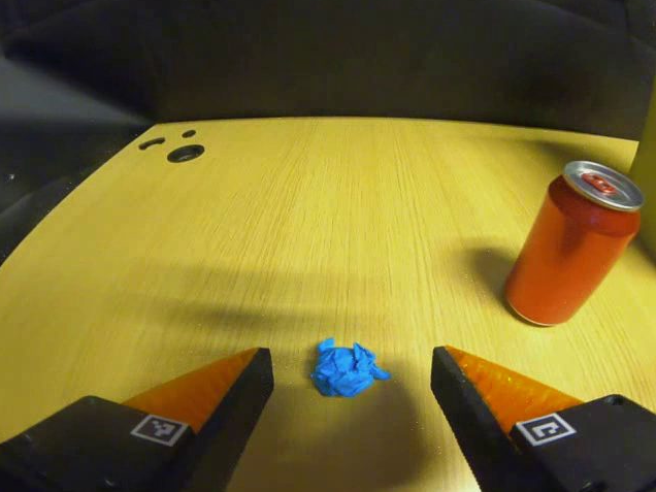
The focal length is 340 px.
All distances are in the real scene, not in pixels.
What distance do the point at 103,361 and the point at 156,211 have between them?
191mm

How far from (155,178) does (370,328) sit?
1.083 feet

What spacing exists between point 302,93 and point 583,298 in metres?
0.442

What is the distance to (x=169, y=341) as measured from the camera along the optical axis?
0.193 meters

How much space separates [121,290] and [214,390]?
0.169m

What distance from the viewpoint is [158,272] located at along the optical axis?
0.244 meters

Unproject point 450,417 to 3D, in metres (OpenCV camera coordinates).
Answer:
(0.048, 0.081, 0.112)

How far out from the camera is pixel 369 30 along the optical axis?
0.331 m

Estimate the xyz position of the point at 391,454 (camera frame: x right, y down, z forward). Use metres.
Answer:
(0.030, 0.124, 0.137)

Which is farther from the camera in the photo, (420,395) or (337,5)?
(337,5)

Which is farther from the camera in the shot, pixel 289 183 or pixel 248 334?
pixel 289 183

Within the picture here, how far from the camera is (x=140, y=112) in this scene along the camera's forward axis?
0.458m

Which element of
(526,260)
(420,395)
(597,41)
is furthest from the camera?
(597,41)

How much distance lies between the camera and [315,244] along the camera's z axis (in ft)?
0.878

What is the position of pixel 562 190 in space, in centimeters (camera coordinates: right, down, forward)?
(13.3, -3.2, 15.1)

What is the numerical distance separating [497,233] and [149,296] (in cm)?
29.5

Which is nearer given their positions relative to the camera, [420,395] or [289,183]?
[420,395]

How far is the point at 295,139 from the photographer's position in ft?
1.406

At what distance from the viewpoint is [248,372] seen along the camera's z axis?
0.415ft

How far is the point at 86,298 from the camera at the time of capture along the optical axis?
21.6 centimetres

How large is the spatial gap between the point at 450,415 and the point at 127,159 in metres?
0.526

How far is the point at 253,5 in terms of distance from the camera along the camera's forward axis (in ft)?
0.991

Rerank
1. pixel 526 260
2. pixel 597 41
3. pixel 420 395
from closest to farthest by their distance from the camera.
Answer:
1. pixel 420 395
2. pixel 526 260
3. pixel 597 41
